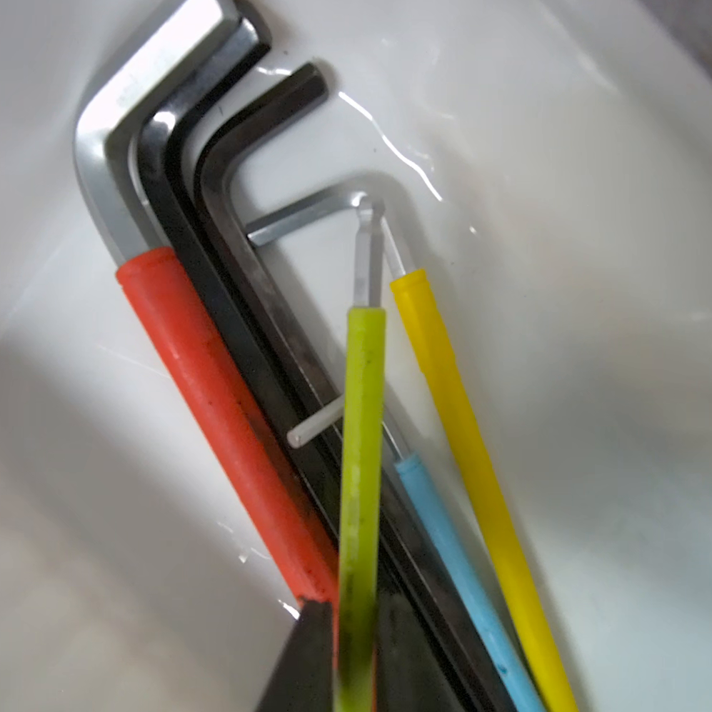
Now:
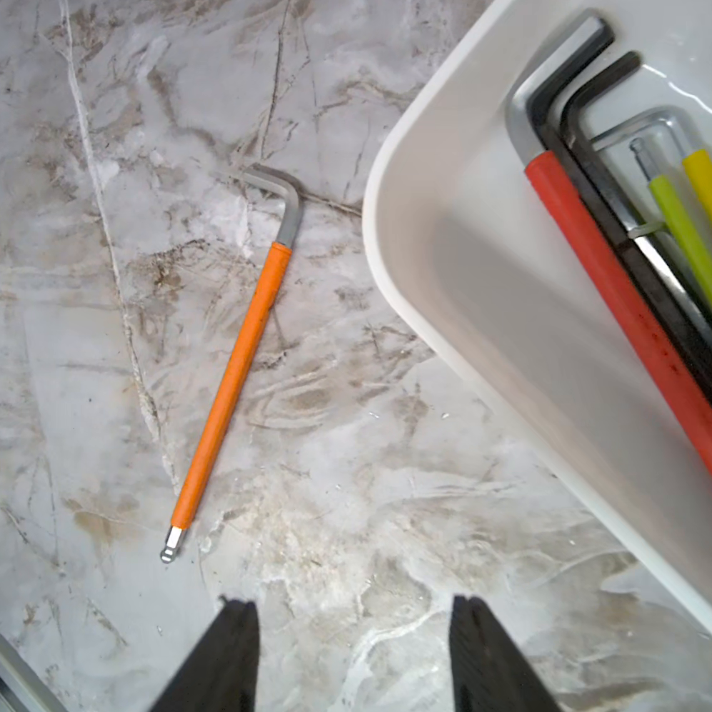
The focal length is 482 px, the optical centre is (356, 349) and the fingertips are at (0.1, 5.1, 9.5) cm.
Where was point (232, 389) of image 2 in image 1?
out of view
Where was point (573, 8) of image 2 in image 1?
out of view
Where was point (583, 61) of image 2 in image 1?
[222, 72]
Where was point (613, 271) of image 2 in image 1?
[271, 485]
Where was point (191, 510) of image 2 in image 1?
out of view
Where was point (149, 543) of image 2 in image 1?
out of view
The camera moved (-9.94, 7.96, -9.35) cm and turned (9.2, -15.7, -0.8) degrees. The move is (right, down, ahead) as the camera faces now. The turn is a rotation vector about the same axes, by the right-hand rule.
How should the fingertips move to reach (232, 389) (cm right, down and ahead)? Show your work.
Match in image 1: out of view, so can't triangulate
Estimated depth ≈ 26.4 cm
Right of the camera = (x − centre x) × depth ÷ focal length = (232 − 356) × 26.4 ÷ 482 = -6.8 cm
Down from the camera = (y − centre y) × depth ÷ focal length = (389 − 349) × 26.4 ÷ 482 = 2.2 cm
Offset = (right, down, depth) − fingertips = (-6.8, 2.2, 26.4) − (0.1, 5.1, 9.5) = (-6.9, -2.9, 16.9) cm
Is that point where the fingertips would close? no
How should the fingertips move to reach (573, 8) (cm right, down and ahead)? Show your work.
Match in image 1: out of view, so can't triangulate
Estimated depth ≈ 19.4 cm
Right of the camera ≈ 8.8 cm
Down from the camera ≈ -12.8 cm
Offset = (right, down, depth) − fingertips = (8.8, -12.8, 19.4) − (0.1, 5.1, 9.5) = (8.7, -17.9, 9.9) cm
Is that point where the fingertips would close? no
